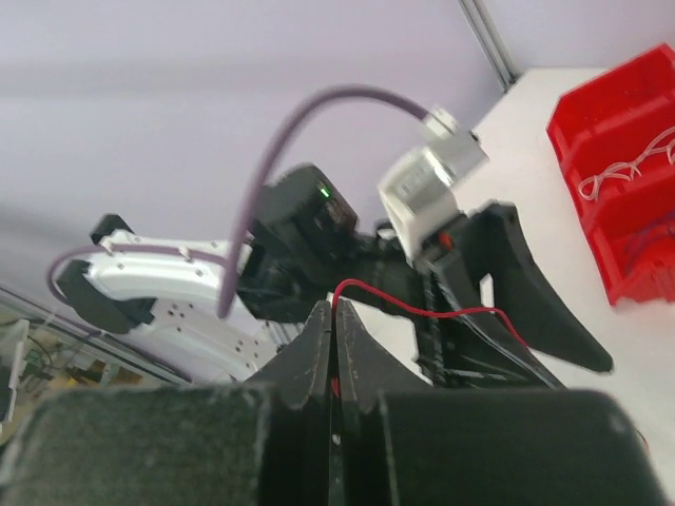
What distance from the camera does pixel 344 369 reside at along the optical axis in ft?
0.28

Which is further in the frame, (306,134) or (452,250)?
(306,134)

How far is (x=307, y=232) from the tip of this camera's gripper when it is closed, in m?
0.13

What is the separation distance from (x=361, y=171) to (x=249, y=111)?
0.27 m

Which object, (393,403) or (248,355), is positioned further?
(248,355)

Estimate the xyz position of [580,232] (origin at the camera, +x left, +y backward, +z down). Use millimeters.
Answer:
(-342, -578, -37)

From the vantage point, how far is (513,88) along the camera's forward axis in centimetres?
89.1

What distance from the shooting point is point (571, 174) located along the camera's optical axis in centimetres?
59.9

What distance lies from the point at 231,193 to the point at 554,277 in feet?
1.94

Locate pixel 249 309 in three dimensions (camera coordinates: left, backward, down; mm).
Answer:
(80, -370, 46)

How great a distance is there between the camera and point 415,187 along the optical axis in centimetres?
23.6

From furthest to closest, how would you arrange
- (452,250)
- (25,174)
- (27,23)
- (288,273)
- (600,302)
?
(25,174) → (27,23) → (600,302) → (288,273) → (452,250)

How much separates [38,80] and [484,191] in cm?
75.8

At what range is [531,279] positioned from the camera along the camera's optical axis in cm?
26.5

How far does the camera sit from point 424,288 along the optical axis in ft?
0.82

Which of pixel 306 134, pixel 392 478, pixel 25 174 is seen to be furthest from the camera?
pixel 306 134

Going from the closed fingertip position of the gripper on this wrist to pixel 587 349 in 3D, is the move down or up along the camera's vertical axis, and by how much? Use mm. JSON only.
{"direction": "down", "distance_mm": 39}

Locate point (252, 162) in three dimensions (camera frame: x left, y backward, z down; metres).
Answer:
(0.170, -0.809, -0.188)

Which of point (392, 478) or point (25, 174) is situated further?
point (25, 174)

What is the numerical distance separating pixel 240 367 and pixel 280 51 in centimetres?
56.0

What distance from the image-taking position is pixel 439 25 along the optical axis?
2.788 ft

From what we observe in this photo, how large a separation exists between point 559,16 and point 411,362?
66.3 cm

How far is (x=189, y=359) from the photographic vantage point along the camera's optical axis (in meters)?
0.92

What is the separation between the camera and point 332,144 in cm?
86.1

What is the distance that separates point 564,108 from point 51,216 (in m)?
0.88

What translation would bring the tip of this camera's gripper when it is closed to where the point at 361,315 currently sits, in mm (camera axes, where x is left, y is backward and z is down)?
(-43, -625, 90)

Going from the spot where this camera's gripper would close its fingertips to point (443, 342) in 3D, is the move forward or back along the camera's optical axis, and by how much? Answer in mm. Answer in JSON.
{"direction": "forward", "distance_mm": 102}
